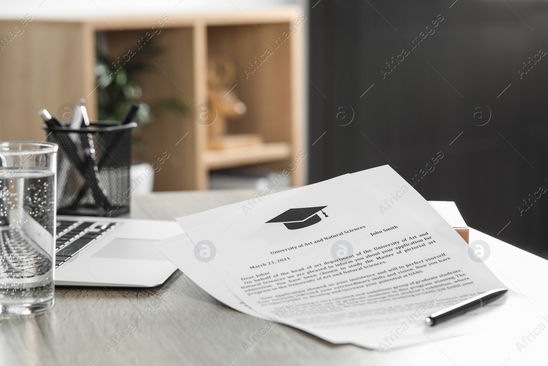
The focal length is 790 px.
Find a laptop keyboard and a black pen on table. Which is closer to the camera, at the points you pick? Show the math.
Laptop keyboard: pixel (77, 237), depth ≈ 73.9 cm
Black pen on table: pixel (465, 306), depth ≈ 58.9 cm
Depths: 58.9 < 73.9
Answer: black pen on table
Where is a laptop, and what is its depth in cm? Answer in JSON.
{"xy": [112, 251], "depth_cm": 70.8}
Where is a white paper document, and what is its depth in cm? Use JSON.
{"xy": [338, 261], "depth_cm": 63.7}
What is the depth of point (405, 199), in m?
0.674
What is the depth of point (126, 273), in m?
0.658
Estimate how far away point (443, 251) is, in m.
0.642
